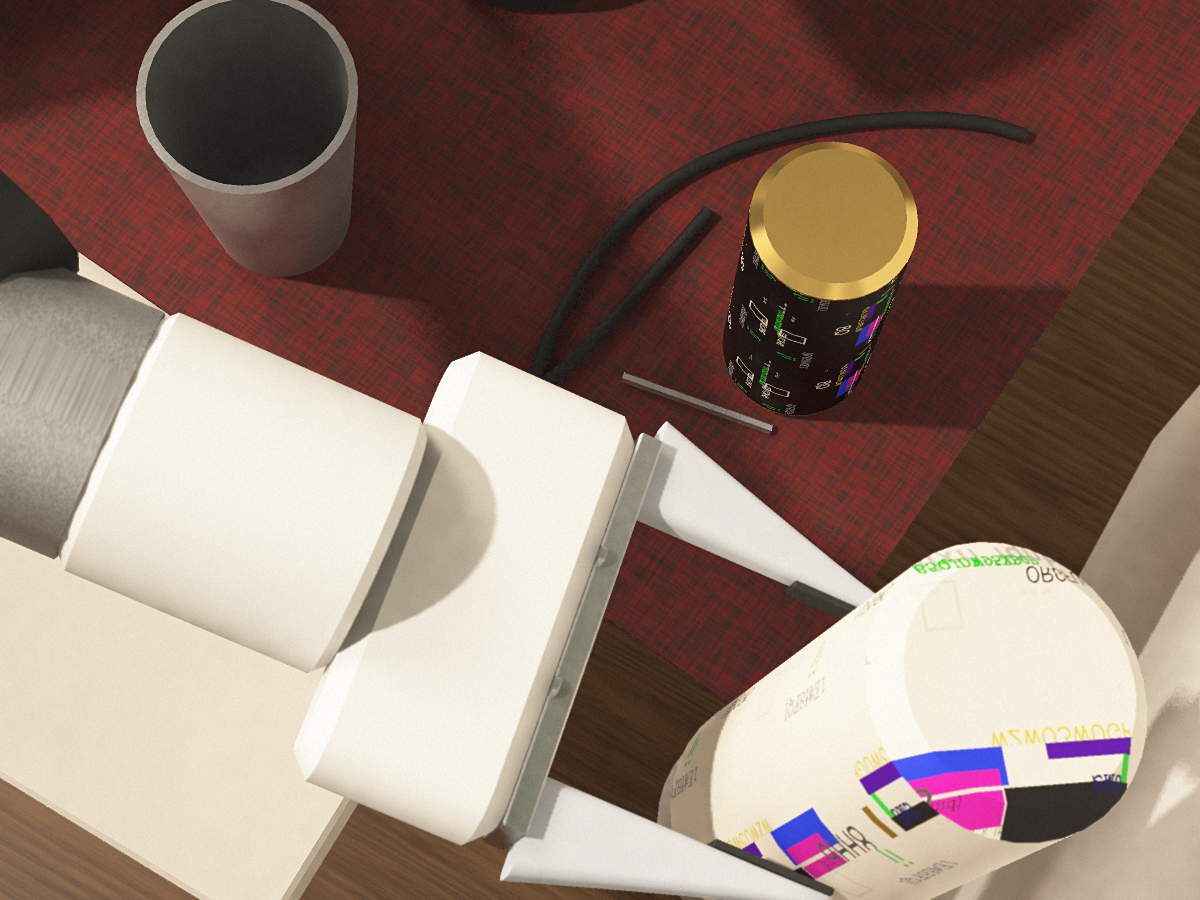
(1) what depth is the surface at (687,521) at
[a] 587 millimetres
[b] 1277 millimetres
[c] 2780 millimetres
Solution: [a]
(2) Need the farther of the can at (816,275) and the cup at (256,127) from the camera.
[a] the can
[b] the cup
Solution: [b]
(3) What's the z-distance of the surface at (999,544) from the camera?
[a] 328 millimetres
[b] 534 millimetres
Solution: [b]
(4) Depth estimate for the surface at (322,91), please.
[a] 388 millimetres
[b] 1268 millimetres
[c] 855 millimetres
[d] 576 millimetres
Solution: [c]
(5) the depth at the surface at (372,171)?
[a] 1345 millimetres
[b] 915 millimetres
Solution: [b]
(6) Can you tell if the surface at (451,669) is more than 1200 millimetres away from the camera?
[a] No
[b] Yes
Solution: [a]
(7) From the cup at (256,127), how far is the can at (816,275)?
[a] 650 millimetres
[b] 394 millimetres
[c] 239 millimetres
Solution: [c]
